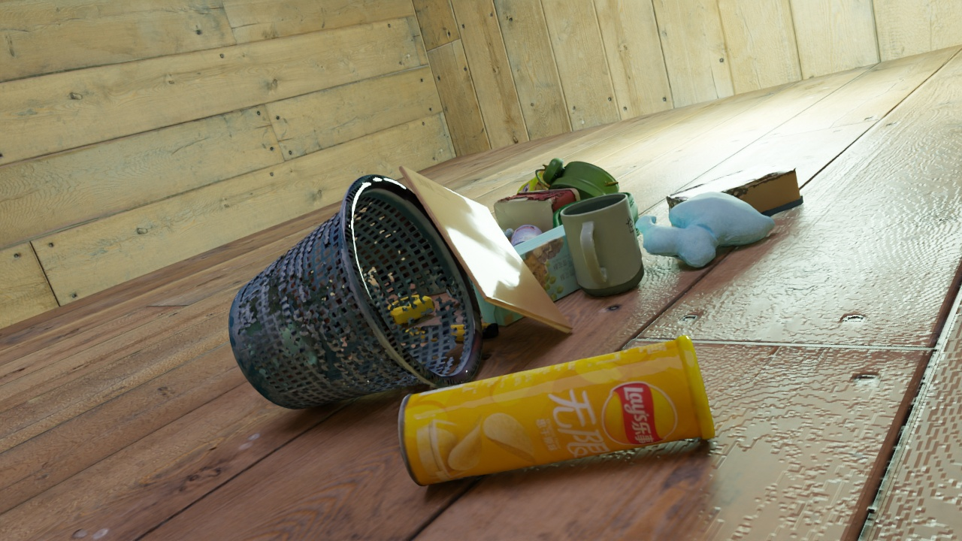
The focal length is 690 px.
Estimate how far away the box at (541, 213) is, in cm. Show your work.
Opposite edges: (498, 225), (579, 196)
Actual size ≈ 14.3 cm
Size in pixels = √((579 − 498)² + (225 − 196)²) = 86 px
Depth = focal length × actual size ÷ size in pixels = 690 × 14.3 ÷ 86 = 114.7 cm
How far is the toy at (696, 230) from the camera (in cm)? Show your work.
Opposite edges: (647, 252), (756, 209)
Actual size ≈ 14.6 cm
Size in pixels = √((756 − 647)² + (252 − 209)²) = 117 px
Depth = focal length × actual size ÷ size in pixels = 690 × 14.6 ÷ 117 = 86.1 cm
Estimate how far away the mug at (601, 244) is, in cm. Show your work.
Opposite edges: (591, 198), (616, 294)
Actual size ≈ 11.8 cm
Size in pixels = √((616 − 591)² + (294 − 198)²) = 99 px
Depth = focal length × actual size ÷ size in pixels = 690 × 11.8 ÷ 99 = 82.2 cm
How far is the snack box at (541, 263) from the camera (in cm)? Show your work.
Opposite edges: (478, 304), (571, 257)
Actual size ≈ 13.0 cm
Size in pixels = √((571 − 478)² + (304 − 257)²) = 104 px
Depth = focal length × actual size ÷ size in pixels = 690 × 13.0 ÷ 104 = 86.2 cm
